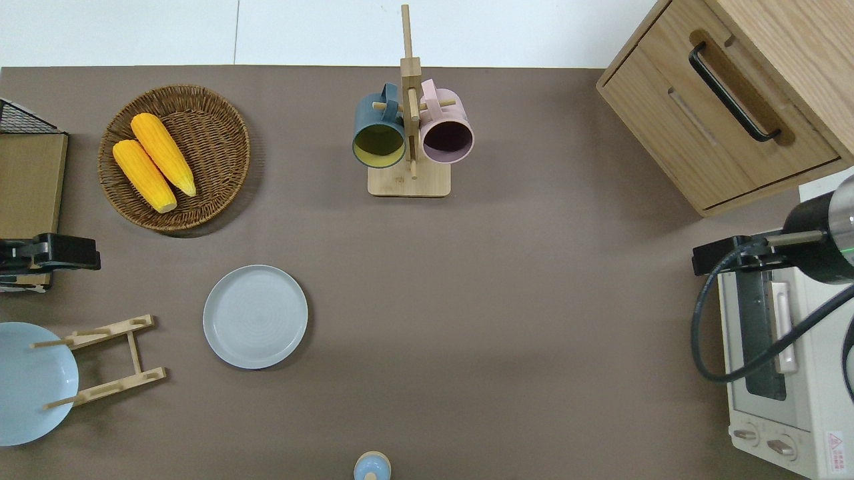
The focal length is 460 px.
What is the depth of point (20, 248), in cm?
42.3
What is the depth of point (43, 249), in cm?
42.1
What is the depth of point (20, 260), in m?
0.42
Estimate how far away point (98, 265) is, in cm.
51.4
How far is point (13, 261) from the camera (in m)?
0.42
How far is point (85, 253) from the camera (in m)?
0.47
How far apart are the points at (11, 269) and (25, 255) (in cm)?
2.8
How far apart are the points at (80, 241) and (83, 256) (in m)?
0.02
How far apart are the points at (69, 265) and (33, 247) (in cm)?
5.0
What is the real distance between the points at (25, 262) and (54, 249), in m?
0.03
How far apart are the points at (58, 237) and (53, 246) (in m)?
0.01
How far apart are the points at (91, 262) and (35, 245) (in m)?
0.05
